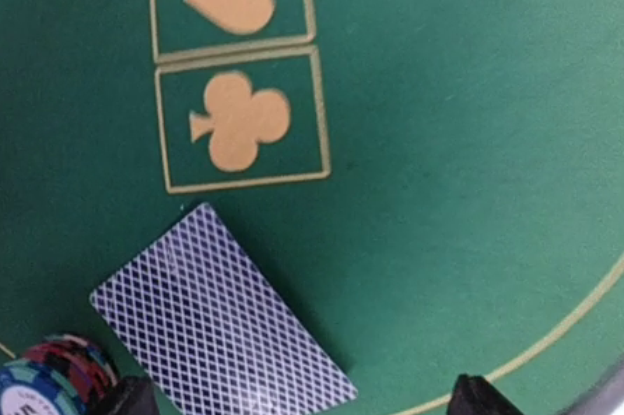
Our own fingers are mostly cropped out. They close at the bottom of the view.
**Question:** Suppose you drive the end effector forward by 3 centimetres. Would you still come up short of the blue-diamond-backed card deck near (x=190, y=306)? Yes or no?
**Answer:** Yes.

**Question:** left or right of the gripper, the blue-diamond-backed card deck near (x=190, y=306)?
**Answer:** Left.

